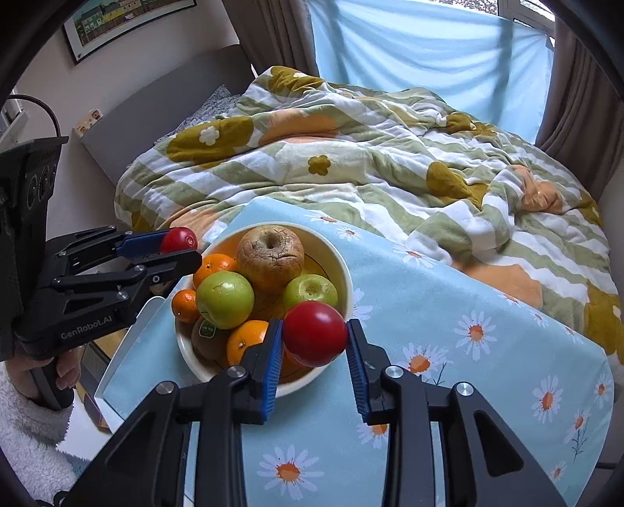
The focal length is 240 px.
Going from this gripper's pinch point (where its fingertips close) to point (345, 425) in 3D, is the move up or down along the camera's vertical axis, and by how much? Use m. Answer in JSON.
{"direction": "down", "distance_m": 0.112}

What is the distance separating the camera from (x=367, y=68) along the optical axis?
0.979 meters

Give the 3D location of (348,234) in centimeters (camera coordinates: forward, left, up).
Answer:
(30.1, -4.5, 4.0)

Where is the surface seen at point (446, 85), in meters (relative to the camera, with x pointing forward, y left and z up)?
(0.823, -0.692, 0.934)

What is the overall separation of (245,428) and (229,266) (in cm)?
17.5

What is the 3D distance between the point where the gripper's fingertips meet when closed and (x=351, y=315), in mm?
87

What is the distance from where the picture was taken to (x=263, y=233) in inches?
9.28

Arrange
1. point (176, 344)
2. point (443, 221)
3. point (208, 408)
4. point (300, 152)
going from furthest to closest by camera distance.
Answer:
point (300, 152)
point (443, 221)
point (176, 344)
point (208, 408)

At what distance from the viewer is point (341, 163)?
0.604m

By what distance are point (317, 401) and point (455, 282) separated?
19.8 cm

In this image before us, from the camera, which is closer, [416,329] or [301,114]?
[416,329]

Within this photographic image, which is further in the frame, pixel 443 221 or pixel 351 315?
pixel 443 221

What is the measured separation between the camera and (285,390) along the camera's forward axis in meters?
0.183

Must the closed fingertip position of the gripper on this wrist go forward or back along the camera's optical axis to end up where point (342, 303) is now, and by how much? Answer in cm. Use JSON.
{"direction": "forward", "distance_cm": 9.2}

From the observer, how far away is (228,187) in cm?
67.6

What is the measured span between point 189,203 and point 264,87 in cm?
59.4

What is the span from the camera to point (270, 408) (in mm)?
73

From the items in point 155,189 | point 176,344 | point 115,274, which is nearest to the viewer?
point 115,274

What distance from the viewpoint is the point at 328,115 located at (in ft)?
2.173

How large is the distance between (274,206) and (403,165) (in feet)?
1.311

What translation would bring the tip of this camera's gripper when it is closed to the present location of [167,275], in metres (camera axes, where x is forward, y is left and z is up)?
(0.004, 0.094, 0.031)

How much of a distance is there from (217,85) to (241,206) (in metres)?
0.978

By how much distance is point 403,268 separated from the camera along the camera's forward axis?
0.261 meters

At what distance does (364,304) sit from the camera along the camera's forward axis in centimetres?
24.8

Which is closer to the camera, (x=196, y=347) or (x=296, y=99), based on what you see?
(x=196, y=347)

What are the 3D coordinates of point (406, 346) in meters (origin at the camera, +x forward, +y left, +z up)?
(0.217, -0.094, -0.079)

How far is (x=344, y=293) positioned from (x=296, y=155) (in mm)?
546
